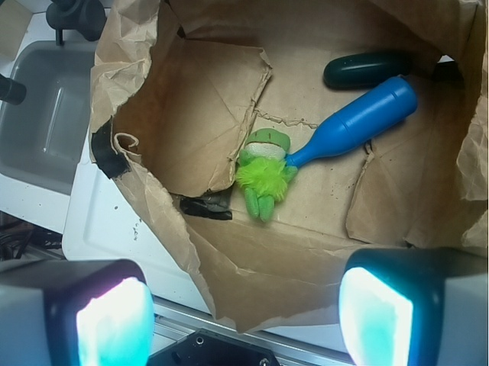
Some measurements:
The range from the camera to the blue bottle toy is 184 millimeters.
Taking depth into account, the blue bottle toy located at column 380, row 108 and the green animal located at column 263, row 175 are 102 millimeters apart.
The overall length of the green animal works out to 68 millimeters.
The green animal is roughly 45 millimeters across.
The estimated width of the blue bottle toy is 32 millimeters.
